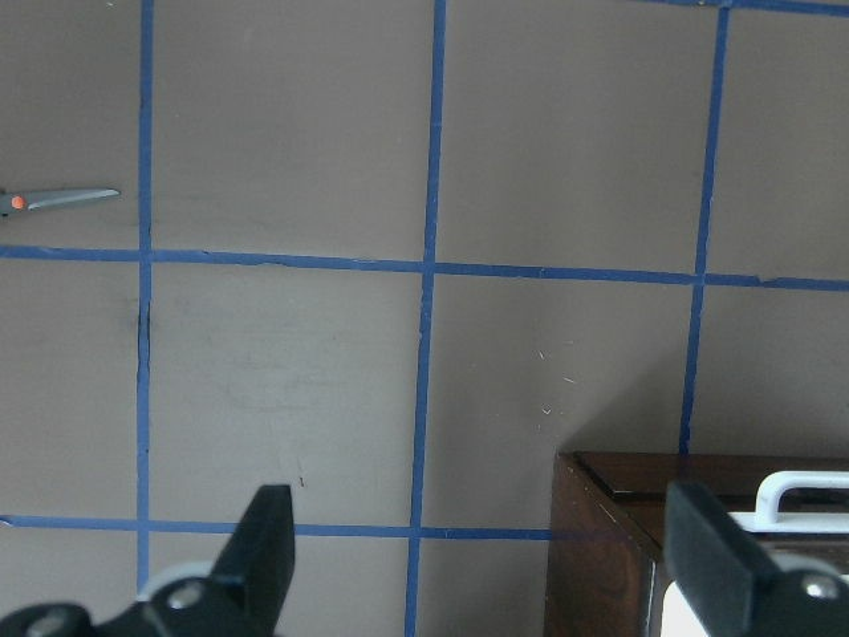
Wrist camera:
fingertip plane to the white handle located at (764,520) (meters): 0.241
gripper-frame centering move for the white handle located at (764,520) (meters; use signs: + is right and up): +0.214, -0.104
